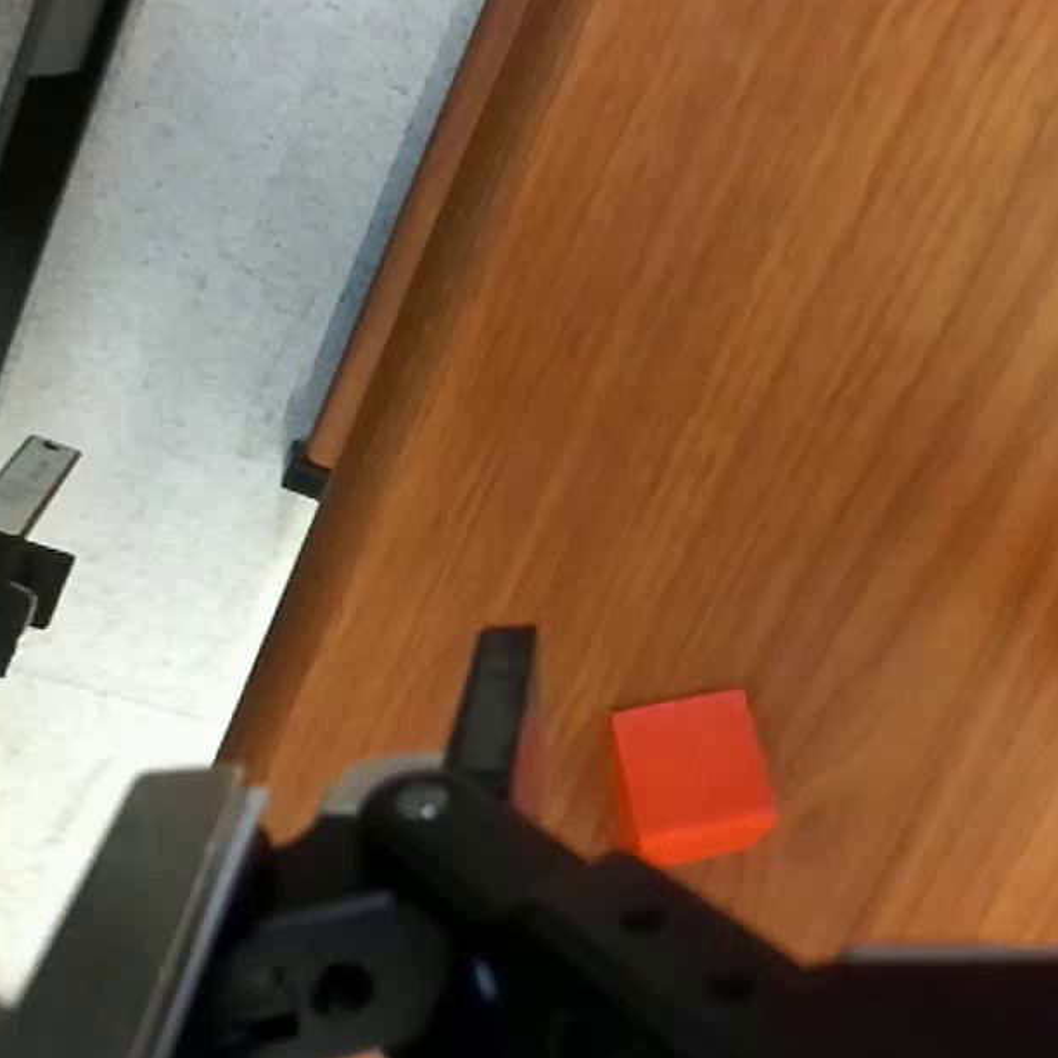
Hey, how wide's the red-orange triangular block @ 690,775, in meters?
0.03
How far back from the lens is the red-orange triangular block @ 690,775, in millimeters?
255
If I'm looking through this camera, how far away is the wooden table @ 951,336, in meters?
0.25
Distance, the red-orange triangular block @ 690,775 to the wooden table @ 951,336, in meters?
0.10
